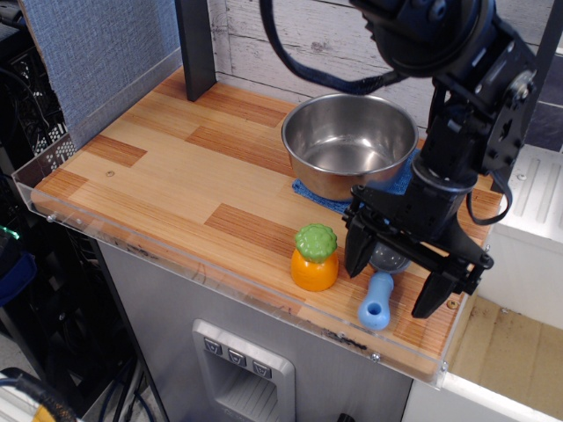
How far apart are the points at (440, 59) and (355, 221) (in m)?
0.166
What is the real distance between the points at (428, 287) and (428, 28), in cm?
19.6
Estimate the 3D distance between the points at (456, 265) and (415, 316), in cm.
5.2
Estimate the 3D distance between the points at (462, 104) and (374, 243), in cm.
12.0
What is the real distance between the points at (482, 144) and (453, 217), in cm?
7.7
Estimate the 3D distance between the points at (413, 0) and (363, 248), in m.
0.211
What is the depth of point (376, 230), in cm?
37.1
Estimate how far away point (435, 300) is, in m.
0.355
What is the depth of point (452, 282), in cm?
34.0
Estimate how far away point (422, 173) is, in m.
0.315
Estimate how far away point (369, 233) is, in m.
0.364
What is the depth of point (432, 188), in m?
0.311
